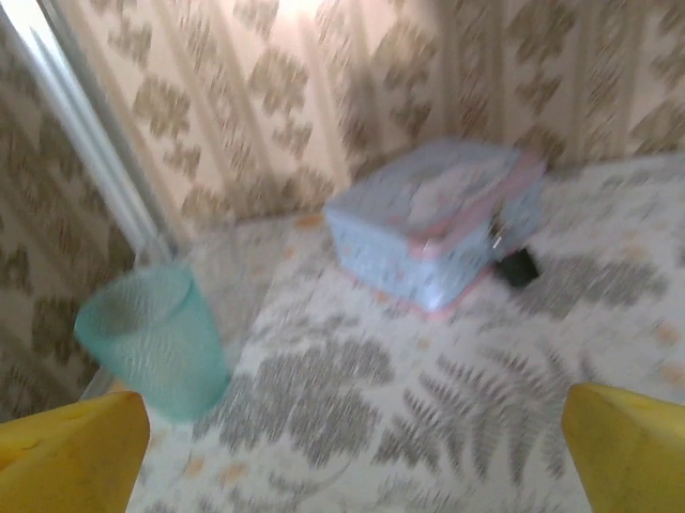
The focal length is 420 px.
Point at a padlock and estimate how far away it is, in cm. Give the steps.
Location: (519, 266)
Edges: (503, 278), (534, 261)
Span in the image = sqrt((534 - 503)^2 + (278 - 261)^2) = 35 px
Actual span: about 3.0 cm
Distance = focal length * actual span / span in the image = 420 * 3.0 / 35 = 36.0 cm
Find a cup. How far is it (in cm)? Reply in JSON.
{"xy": [155, 342], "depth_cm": 24.8}
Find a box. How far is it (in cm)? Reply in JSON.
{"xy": [434, 229], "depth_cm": 31.0}
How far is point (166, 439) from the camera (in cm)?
29.5
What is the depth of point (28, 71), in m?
0.418
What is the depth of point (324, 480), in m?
0.248
